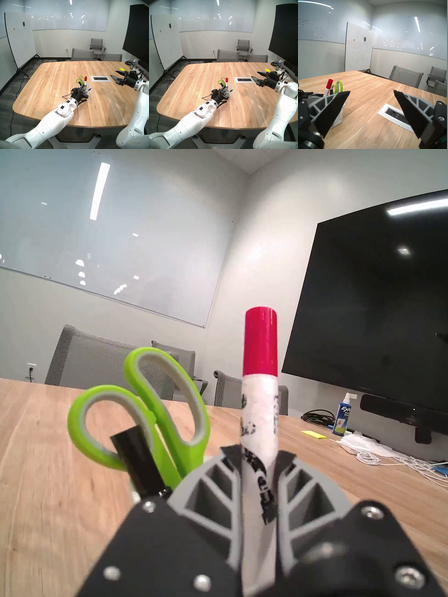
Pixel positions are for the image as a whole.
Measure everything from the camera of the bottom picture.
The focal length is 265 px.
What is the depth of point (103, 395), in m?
0.134
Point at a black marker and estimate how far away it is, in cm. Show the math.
Pixel: (137, 461)
Edge pixels: (127, 473), (154, 460)
Apparent size = √((154 − 127)² + (473 − 460)²) = 30 px
Real size ≈ 1.4 cm
Depth = focal length × real size / apparent size = 265 × 1.4 / 30 = 12.4 cm
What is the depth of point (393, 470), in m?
0.748
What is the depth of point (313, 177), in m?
1.855
